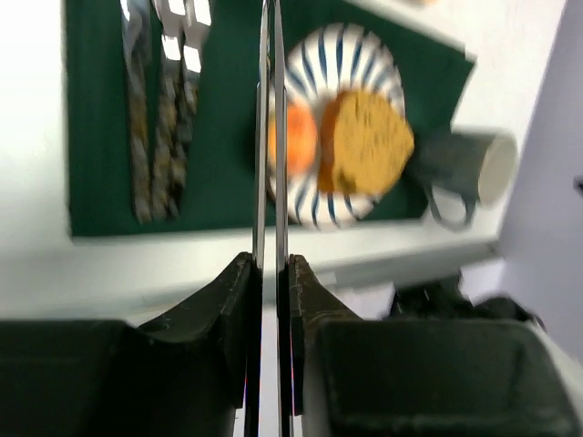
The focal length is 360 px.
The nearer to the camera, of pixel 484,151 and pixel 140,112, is pixel 140,112.
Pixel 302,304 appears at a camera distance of 92 millimetres.
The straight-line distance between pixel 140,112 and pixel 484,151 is 337 millimetres.
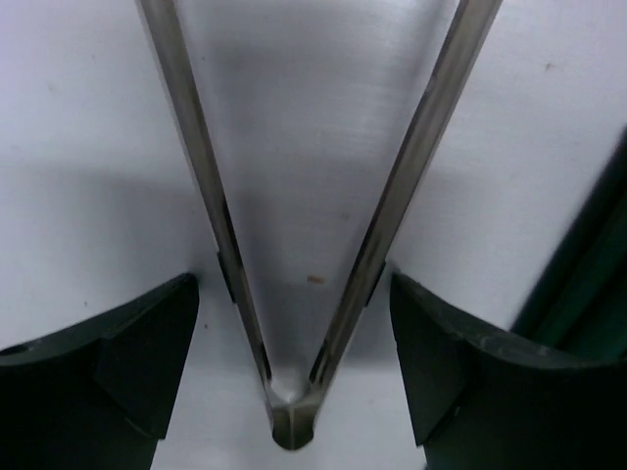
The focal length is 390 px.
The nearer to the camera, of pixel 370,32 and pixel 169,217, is pixel 370,32.
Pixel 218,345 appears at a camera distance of 164 millimetres.
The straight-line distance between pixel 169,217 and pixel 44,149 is 43 millimetres.
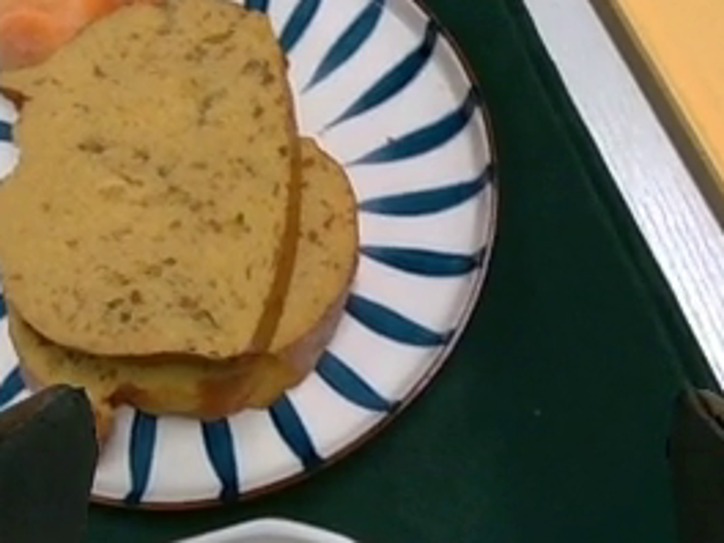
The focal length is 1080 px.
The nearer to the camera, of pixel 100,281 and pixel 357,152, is pixel 100,281.
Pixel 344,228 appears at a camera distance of 328 millimetres.
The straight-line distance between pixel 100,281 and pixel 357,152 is 100 millimetres.
